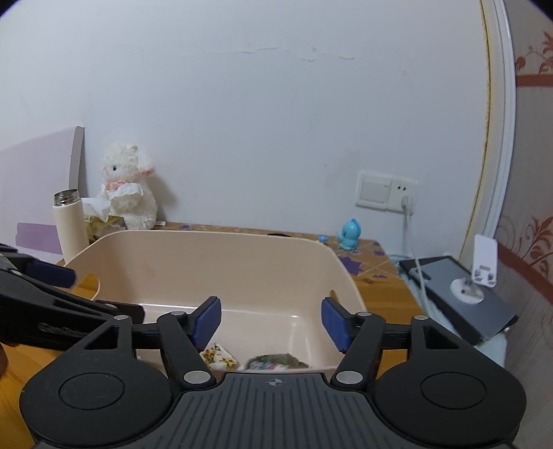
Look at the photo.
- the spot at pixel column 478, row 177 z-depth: 57 cm
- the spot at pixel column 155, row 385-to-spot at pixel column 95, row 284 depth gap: 32 cm
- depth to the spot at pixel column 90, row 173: 60 cm
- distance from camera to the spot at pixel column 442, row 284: 52 cm
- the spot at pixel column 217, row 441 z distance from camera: 4 cm
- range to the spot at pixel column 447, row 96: 49 cm
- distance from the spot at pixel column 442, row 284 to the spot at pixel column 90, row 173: 100 cm
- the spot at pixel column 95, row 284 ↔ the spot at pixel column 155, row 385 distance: 43 cm
